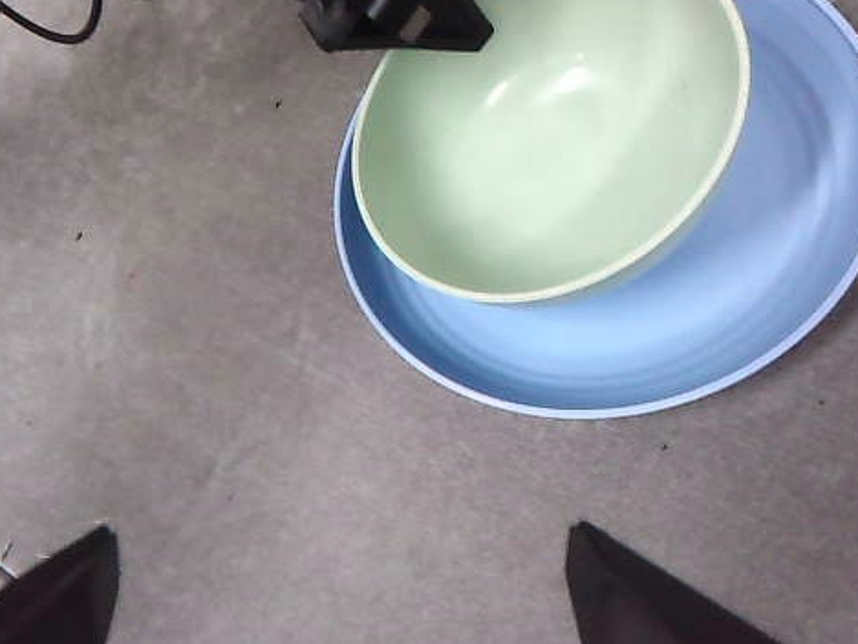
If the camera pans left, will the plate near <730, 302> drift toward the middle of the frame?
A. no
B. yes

A. no

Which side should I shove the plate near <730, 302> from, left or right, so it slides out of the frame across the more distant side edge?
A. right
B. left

A. right

